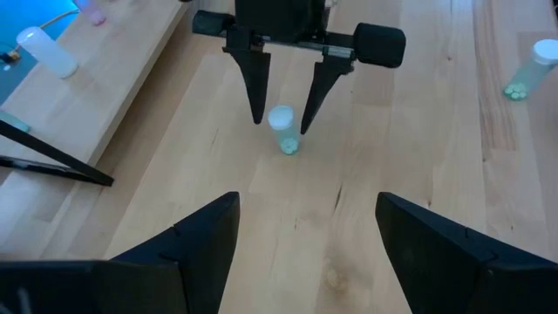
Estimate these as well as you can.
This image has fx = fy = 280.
Input: In this image, is the small bottle located at x=282, y=114 less than 40 cm from the tips of the fingers?
Output: Yep
